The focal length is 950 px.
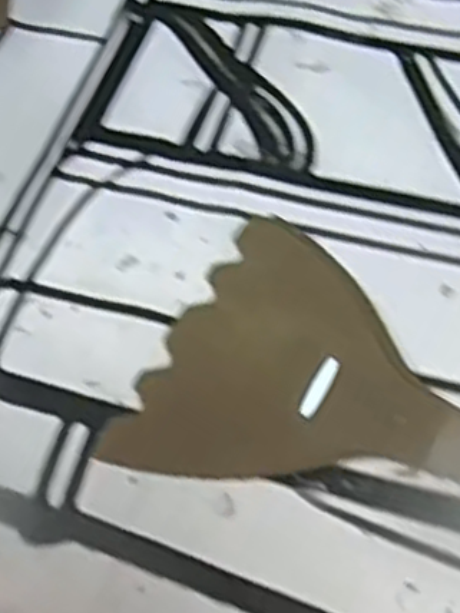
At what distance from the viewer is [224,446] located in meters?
0.41

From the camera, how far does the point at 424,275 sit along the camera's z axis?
1.488 feet

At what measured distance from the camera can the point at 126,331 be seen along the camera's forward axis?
44.7 centimetres

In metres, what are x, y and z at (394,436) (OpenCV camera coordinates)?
(0.069, 0.054, 0.409)

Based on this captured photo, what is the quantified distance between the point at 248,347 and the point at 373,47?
0.684 ft

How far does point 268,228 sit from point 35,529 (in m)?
0.18

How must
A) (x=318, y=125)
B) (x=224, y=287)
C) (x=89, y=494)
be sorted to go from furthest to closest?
(x=318, y=125) > (x=224, y=287) > (x=89, y=494)

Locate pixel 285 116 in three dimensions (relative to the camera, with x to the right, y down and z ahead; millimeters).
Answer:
(30, -103, 511)

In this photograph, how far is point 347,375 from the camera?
423 millimetres

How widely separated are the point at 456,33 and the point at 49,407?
1.023ft

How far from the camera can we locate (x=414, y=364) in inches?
16.87

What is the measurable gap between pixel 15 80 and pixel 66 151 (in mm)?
69

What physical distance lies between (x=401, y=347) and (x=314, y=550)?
98mm

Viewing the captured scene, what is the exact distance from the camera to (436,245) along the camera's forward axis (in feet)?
1.52

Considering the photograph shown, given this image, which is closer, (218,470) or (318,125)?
(218,470)

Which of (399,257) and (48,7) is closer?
(399,257)

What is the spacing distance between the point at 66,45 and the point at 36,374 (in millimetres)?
223

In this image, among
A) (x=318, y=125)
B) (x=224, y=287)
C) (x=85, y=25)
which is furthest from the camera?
(x=85, y=25)

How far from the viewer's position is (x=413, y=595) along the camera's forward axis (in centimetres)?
38.0

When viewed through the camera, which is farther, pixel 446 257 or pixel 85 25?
pixel 85 25

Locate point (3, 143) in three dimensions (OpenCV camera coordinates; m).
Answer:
(-0.124, -0.089, 0.518)

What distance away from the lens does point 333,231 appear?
1.547ft

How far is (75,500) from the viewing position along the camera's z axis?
40.8cm
